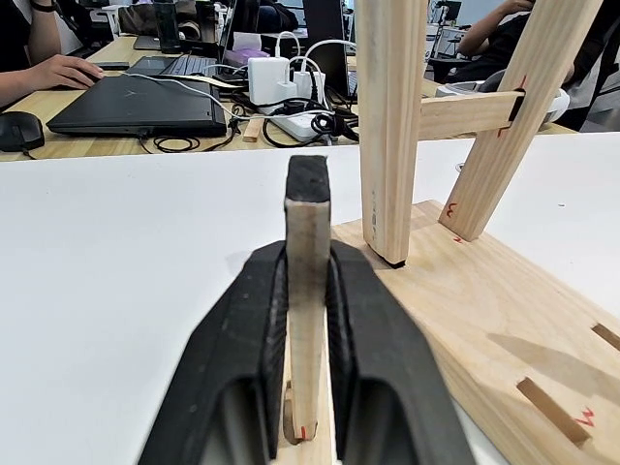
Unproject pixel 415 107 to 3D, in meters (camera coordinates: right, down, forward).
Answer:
(0.058, -0.071, 0.158)

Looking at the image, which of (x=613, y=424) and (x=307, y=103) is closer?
(x=613, y=424)

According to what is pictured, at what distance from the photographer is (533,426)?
0.148m

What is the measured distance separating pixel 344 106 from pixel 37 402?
0.729 m

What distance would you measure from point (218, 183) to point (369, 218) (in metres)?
0.228

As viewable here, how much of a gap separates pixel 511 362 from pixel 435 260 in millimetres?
90

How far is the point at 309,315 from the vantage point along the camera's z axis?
94mm

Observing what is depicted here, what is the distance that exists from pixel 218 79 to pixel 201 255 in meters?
0.640

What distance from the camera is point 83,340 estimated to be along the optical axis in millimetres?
202

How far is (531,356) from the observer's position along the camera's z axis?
179 millimetres

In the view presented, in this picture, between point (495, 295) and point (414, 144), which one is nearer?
point (414, 144)

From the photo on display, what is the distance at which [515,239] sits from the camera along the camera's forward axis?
1.057 feet

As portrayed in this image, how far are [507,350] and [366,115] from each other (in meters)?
0.167

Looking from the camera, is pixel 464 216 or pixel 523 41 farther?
pixel 464 216

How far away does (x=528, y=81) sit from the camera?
0.210 metres

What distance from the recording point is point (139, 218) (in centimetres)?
31.0

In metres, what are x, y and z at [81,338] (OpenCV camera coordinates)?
(-0.155, 0.068, 0.203)

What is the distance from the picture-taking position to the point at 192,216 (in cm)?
31.9

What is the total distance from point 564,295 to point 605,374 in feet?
0.210

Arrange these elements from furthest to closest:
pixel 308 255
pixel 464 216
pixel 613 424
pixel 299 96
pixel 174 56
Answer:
pixel 174 56 > pixel 299 96 > pixel 464 216 > pixel 613 424 > pixel 308 255

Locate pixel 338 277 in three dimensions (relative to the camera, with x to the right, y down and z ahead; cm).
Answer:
(0.8, 1.0, 7.7)

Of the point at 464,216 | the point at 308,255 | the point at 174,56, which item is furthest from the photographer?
the point at 174,56

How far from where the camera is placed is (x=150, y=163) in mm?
405
